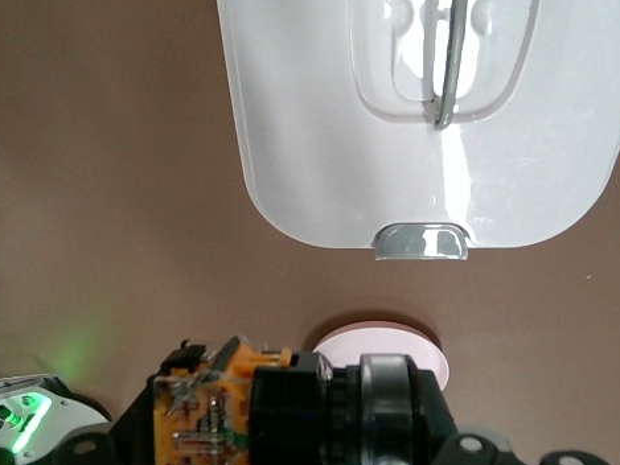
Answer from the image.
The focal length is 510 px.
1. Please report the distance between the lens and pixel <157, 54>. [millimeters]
440 millimeters.
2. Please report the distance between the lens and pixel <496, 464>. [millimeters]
108 millimeters.
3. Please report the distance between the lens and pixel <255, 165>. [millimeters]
327 millimeters.
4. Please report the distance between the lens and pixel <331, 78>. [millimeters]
287 millimeters.
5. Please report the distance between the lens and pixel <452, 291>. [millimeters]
583 millimeters.
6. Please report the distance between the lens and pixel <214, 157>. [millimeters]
498 millimeters.
